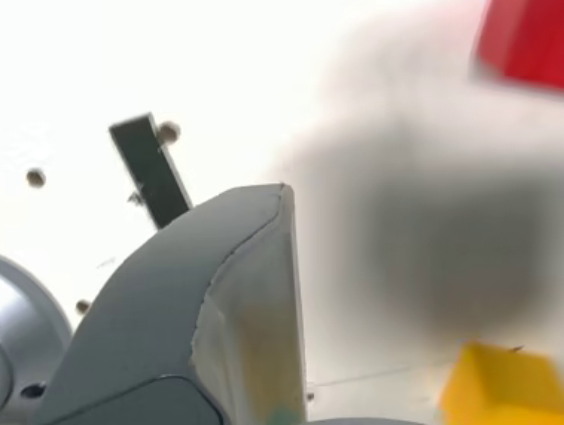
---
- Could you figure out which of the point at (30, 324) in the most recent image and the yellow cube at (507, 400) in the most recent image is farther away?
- The point at (30, 324) in the most recent image
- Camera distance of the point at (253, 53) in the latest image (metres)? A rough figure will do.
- About 0.22 m
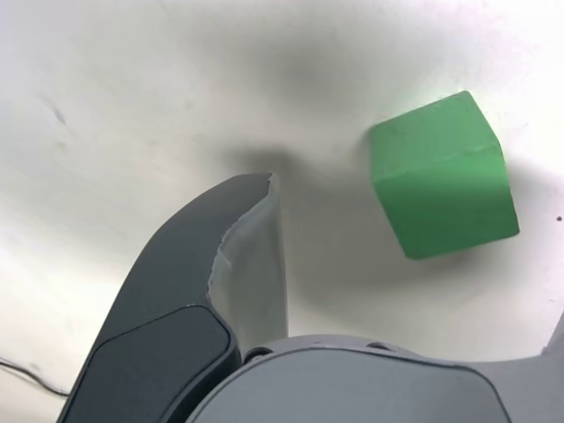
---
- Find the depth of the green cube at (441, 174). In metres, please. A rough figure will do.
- About 0.13 m
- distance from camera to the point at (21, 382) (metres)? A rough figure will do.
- About 0.36 m
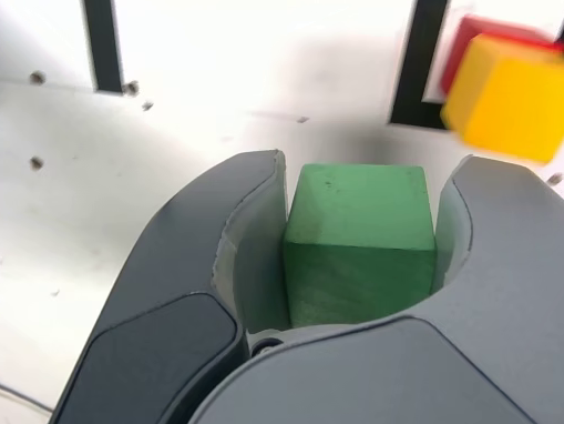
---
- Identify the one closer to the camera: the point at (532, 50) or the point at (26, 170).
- The point at (532, 50)
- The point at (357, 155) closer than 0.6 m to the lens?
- Yes
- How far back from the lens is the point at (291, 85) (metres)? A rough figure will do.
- About 0.26 m
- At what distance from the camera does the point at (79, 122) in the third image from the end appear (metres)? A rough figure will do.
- About 0.24 m
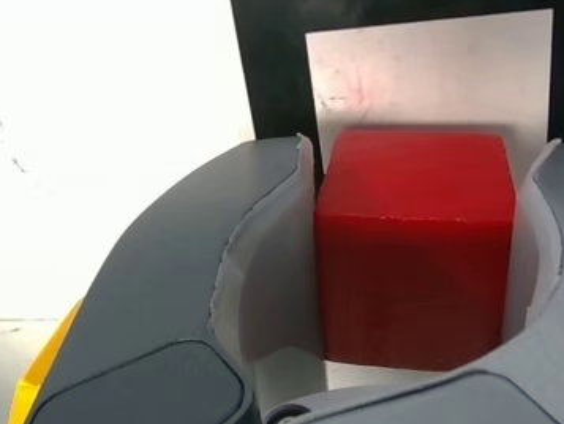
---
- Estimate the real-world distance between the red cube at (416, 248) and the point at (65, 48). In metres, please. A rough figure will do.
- About 0.11 m
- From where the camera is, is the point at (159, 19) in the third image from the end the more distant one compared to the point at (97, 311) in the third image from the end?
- No
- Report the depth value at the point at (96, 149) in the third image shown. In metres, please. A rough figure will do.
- About 0.30 m
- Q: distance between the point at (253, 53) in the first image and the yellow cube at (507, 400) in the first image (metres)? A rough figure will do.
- About 0.17 m
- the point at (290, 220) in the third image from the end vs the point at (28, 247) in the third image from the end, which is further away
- The point at (28, 247) in the third image from the end
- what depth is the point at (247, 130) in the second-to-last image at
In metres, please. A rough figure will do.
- About 0.28 m
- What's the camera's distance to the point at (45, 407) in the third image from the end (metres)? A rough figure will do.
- About 0.38 m
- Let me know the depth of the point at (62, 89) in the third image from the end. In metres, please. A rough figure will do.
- About 0.17 m
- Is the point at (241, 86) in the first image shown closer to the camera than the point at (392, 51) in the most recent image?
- No
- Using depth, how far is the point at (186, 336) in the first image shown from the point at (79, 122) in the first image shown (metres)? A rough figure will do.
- About 0.18 m
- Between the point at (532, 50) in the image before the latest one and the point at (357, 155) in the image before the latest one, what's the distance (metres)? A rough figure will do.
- About 0.12 m
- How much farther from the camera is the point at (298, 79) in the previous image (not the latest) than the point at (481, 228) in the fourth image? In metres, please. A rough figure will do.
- 0.14 m
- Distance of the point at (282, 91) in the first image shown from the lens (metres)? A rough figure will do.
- About 0.23 m
